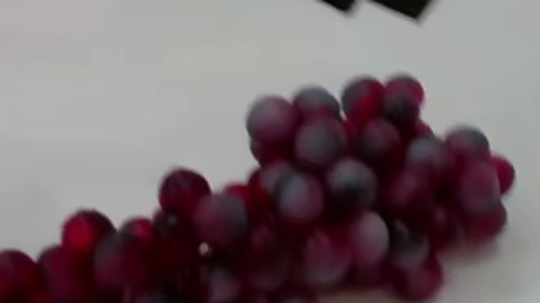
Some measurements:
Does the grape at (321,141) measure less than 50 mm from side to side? Yes.
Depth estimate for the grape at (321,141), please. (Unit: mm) Around 413 mm.
